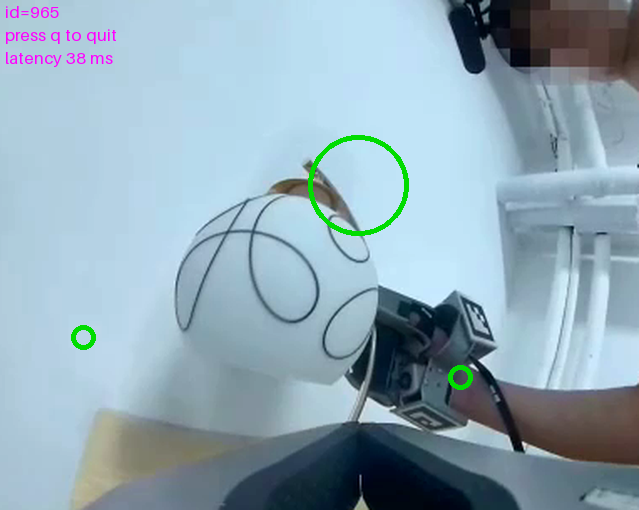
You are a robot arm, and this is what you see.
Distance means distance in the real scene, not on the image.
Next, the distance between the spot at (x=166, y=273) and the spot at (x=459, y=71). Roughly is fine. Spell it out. One hundred forty-six centimetres
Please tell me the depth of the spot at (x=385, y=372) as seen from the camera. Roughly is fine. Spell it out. Twenty-five centimetres
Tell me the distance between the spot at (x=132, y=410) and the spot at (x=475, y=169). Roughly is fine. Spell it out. One hundred forty-one centimetres
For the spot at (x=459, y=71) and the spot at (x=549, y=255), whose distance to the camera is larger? The spot at (x=549, y=255)
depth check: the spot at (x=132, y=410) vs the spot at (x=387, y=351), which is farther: The spot at (x=132, y=410)
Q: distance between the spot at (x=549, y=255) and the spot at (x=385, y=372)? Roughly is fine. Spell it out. One hundred sixty-nine centimetres
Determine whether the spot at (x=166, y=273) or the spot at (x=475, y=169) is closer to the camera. The spot at (x=166, y=273)
